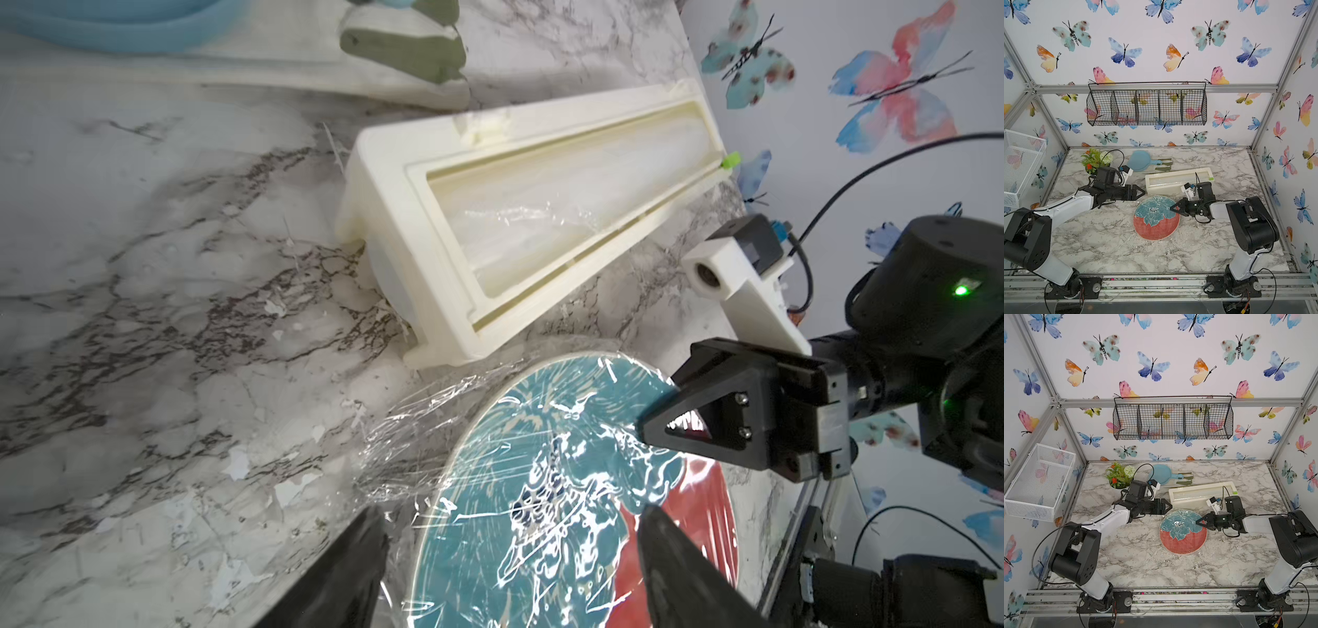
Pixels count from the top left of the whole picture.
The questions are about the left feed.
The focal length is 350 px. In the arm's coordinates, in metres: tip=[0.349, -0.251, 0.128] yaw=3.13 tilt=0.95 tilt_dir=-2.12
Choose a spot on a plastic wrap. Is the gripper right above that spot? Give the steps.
Plastic wrap: at (435, 429)
Going straight down, the gripper lands at: (383, 482)
Offset right in the image ≈ 0.027 m
Offset up in the image ≈ 0.024 m
Image right, in the arm's axes = (cos(yaw), sin(yaw)) = (cos(3.13), sin(3.13)) = (-1.000, 0.012)
Image up, in the arm's axes = (-sin(yaw), cos(yaw)) = (-0.012, -1.000)
Move = offset right × image right + offset up × image up = 0.027 × (-1.000, 0.012) + 0.024 × (-0.012, -1.000) = (-0.027, -0.024) m
Target = tip + move = (0.349, -0.251) + (-0.027, -0.024) = (0.322, -0.275) m
Distance to move = √((-0.027)² + (-0.024)²) = 0.036 m
Lined up (within 0.02 m)? 0.036 ≥ 0.02, so no
